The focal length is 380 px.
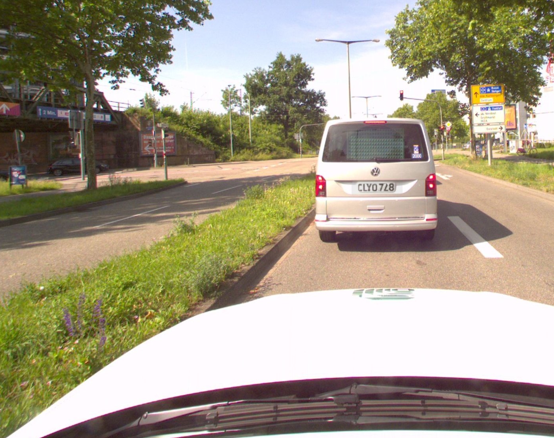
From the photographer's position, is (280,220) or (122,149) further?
(122,149)

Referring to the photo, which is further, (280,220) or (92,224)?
(92,224)

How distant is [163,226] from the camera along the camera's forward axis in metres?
9.22

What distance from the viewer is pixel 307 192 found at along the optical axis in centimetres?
1034

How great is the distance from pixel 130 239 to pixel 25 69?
43.4 ft

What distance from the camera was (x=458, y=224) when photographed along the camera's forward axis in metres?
6.76

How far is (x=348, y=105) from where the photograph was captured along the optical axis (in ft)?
98.9

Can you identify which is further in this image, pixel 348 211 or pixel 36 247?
pixel 36 247

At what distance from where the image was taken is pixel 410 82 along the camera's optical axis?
23.3 metres

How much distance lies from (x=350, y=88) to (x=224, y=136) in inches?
1160

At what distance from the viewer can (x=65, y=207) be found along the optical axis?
13.9 m

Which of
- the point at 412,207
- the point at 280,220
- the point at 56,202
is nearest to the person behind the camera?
the point at 412,207

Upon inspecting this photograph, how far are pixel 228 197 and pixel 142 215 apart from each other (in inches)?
119

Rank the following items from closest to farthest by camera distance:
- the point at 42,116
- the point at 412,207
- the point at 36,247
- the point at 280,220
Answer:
1. the point at 412,207
2. the point at 280,220
3. the point at 36,247
4. the point at 42,116

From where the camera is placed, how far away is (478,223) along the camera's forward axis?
673 cm

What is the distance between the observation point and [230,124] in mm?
64870

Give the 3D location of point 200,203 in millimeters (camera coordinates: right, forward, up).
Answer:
(-2214, 12970, 548)

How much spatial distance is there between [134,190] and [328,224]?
1338 centimetres

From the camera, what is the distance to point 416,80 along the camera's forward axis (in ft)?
77.7

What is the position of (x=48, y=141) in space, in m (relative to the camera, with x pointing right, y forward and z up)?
(-23.09, 47.14, 8.53)

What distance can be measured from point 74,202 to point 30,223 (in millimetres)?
2434

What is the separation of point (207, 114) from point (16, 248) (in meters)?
49.9

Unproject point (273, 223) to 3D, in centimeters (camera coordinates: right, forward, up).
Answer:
(-1, 683, -6)
